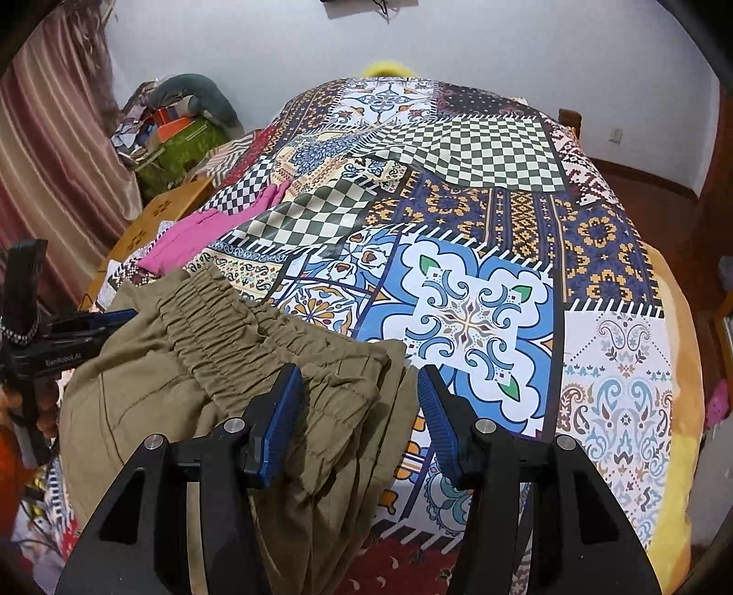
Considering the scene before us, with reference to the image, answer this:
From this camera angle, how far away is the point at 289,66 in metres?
1.022

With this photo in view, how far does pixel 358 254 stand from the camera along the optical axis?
0.226 m

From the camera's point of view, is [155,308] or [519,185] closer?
[155,308]

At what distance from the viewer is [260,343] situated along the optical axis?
14.2cm

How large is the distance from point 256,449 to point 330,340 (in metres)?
0.079

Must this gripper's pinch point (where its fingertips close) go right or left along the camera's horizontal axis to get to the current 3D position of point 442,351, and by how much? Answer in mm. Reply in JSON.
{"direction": "right", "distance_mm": 51}

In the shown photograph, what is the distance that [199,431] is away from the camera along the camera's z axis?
11.4 centimetres

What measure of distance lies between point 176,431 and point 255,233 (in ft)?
0.654

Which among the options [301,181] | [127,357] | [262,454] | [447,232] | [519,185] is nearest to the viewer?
[262,454]

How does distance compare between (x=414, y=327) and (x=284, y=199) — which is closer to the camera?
(x=414, y=327)

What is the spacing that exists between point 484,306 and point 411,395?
0.286 ft

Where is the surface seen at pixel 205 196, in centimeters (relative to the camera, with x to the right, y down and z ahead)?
(-42.9, -30.4, 67.8)

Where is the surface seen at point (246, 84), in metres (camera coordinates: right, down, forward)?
(-0.609, -1.201, 1.116)

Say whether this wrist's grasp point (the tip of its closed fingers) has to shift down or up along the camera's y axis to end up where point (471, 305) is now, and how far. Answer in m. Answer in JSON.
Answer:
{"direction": "up", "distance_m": 0.035}

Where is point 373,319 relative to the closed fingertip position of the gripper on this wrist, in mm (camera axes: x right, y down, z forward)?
(9, -26, 59)

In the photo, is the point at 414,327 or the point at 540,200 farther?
the point at 540,200

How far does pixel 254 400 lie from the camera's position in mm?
88

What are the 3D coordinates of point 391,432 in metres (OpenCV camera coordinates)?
(0.016, 0.061, 0.124)

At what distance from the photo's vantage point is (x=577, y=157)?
236 millimetres

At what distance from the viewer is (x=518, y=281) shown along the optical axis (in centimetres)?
18.9

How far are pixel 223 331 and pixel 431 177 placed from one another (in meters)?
0.265

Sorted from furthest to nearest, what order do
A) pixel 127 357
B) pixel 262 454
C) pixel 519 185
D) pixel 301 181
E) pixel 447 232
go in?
pixel 301 181 > pixel 519 185 > pixel 447 232 > pixel 127 357 > pixel 262 454

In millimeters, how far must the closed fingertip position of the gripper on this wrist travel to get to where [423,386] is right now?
37

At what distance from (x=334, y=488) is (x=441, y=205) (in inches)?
9.43

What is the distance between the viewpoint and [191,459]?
6.1cm

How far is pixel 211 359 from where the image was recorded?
0.132m

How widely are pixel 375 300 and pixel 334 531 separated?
0.146 metres
